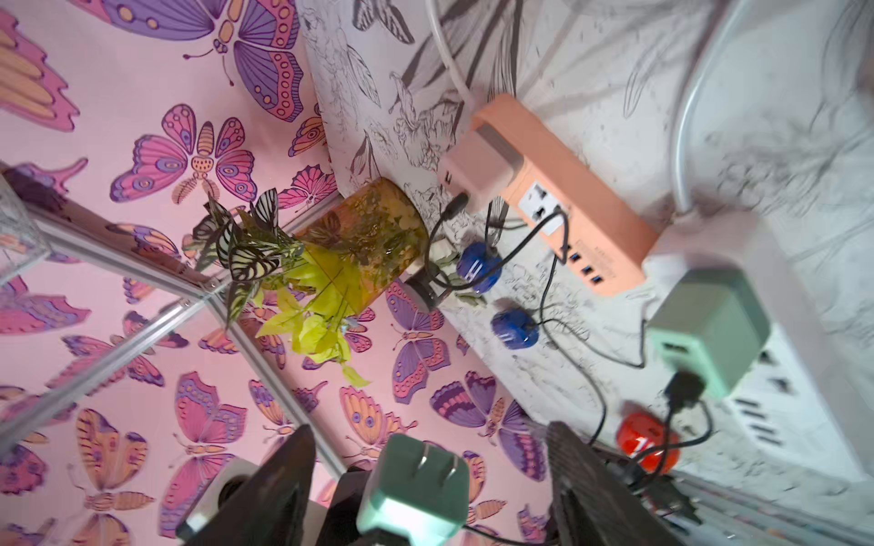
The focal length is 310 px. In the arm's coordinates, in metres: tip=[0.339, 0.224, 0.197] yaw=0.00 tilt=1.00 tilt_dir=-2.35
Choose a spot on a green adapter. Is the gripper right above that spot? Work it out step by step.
Green adapter: pixel (708, 328)
Going straight down, the gripper lands at: (713, 130)
Gap right in the picture: about 0.054 m
Gap up in the picture: about -0.030 m
Picture right, in the arm's axes = (cos(yaw), sin(yaw)) = (cos(0.00), sin(0.00)) = (1.000, 0.000)
Picture up, in the arm's axes = (-sin(yaw), cos(yaw)) = (0.000, 1.000)
Move = gap right * picture right + gap up * picture up = 0.054 * (1.000, 0.000) + (-0.030) * (0.000, 1.000) = (0.054, -0.030) m
Goal = tip + move = (0.339, 0.224) + (0.054, -0.030) = (0.393, 0.194) m
Distance to move = sqrt(0.054^2 + (-0.030)^2) = 0.062 m
Lined up (within 0.02 m)? 0.062 >= 0.02, so no
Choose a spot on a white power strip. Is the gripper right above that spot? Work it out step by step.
White power strip: pixel (781, 412)
Going straight down, the gripper lands at: (713, 130)
Gap right in the picture: about 0.130 m
Gap up in the picture: about -0.092 m
Picture right, in the arm's axes = (cos(yaw), sin(yaw)) = (cos(0.00), sin(0.00)) = (1.000, 0.000)
Picture up, in the arm's axes = (-sin(yaw), cos(yaw)) = (0.000, 1.000)
Move = gap right * picture right + gap up * picture up = 0.130 * (1.000, 0.000) + (-0.092) * (0.000, 1.000) = (0.130, -0.092) m
Goal = tip + move = (0.339, 0.224) + (0.130, -0.092) = (0.469, 0.132) m
Distance to move = sqrt(0.130^2 + (-0.092)^2) = 0.159 m
Lined up (within 0.02 m)? 0.159 >= 0.02, so no
